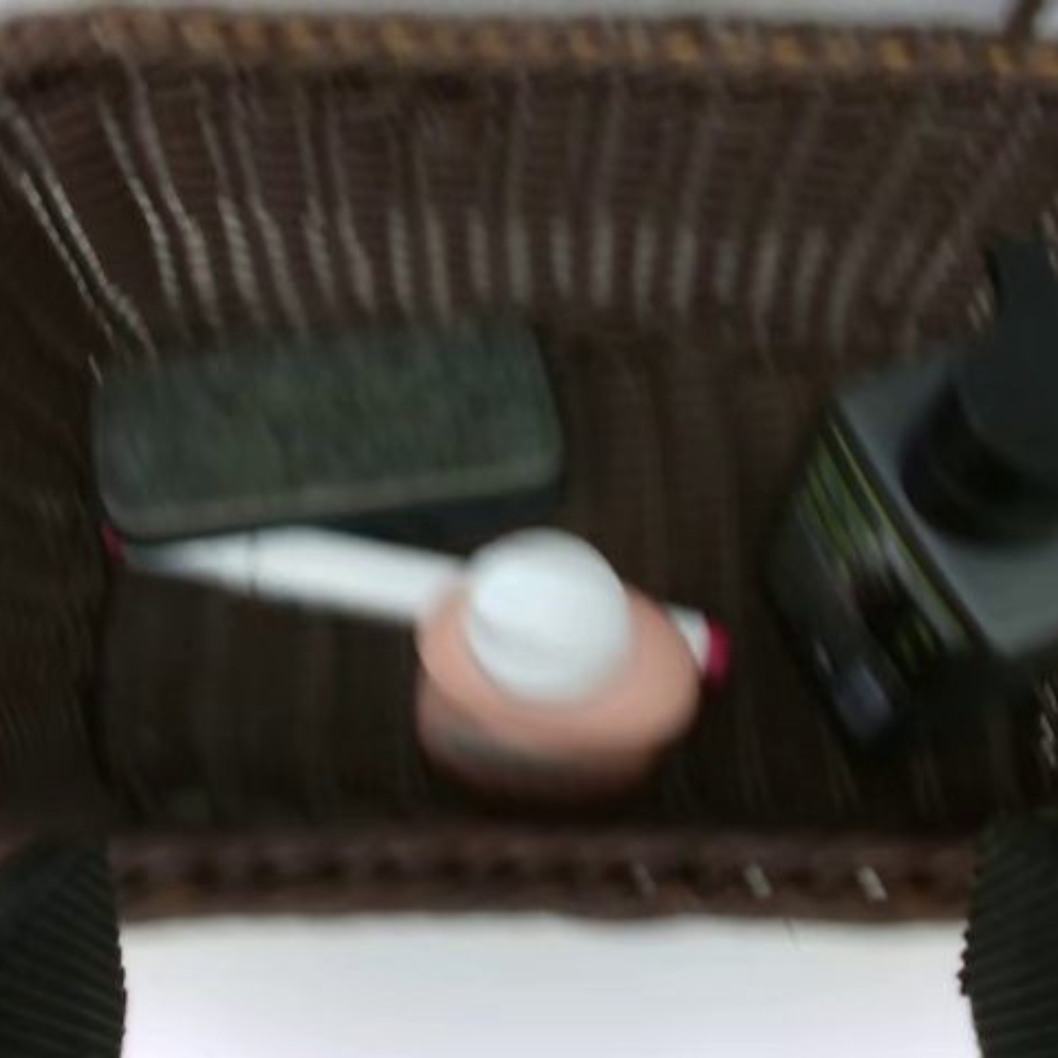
[request] the depth at the dark green rectangular eraser block at x=327, y=426? Tell me briefly.
[reply] Roughly 14.6 inches.
[request] Determine the physical width of the dark green rectangular eraser block at x=327, y=426. Tell me briefly.
[reply] 2.2 inches, roughly.
[request] Measure the dark green rectangular eraser block at x=327, y=426 for me, longest side. Tell me briefly.
[reply] 5.0 inches or so.
[request] Which is more close to camera, the dark green pump bottle at x=964, y=519 or the white cap at x=549, y=664? Tell me briefly.
[reply] Looks like the dark green pump bottle.
